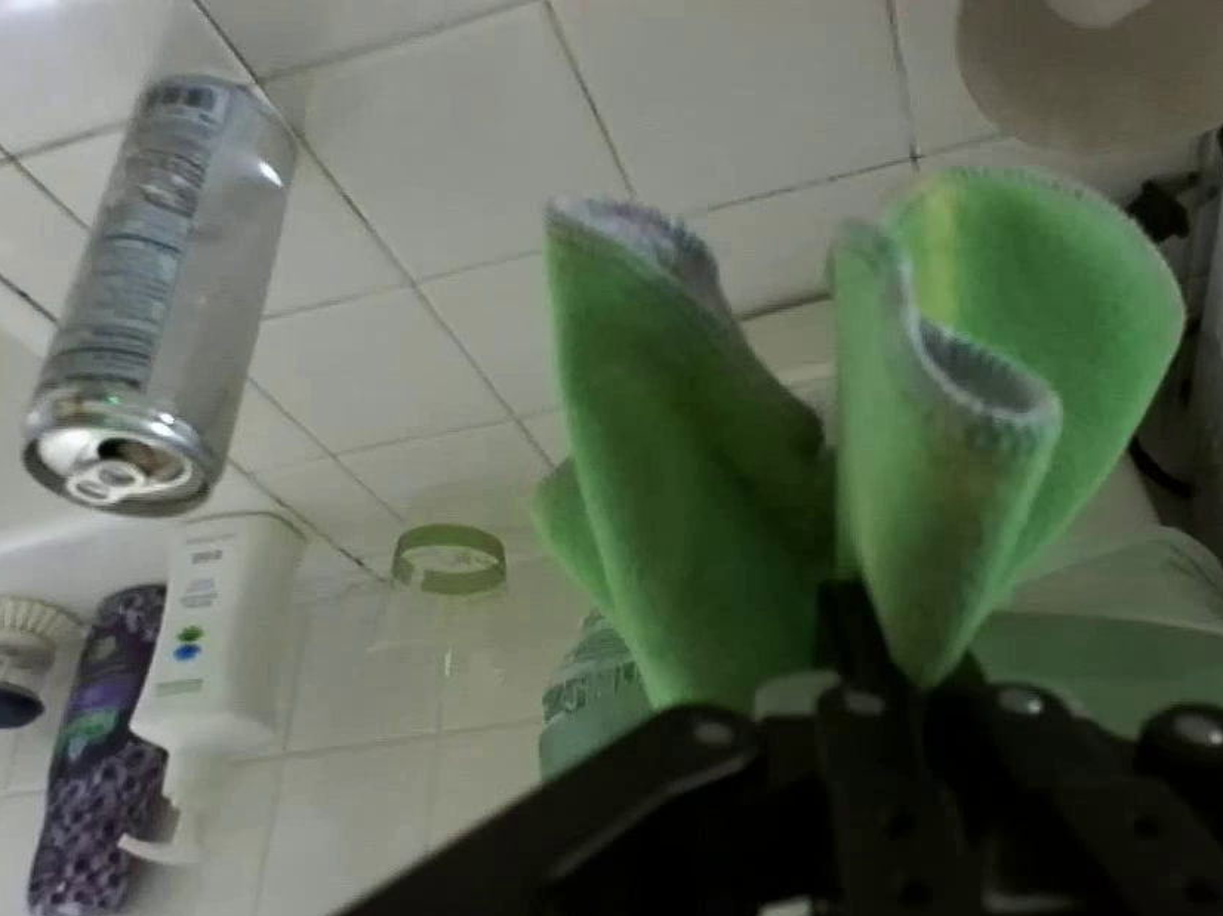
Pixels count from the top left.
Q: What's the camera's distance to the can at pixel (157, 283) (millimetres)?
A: about 332 millimetres
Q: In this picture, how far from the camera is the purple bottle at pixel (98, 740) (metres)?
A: about 0.677 metres
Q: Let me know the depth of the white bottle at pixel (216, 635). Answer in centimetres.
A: about 61.2 centimetres
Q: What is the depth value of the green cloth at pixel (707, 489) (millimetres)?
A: about 170 millimetres
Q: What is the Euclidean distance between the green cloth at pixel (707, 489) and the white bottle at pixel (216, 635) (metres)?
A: about 0.520 metres
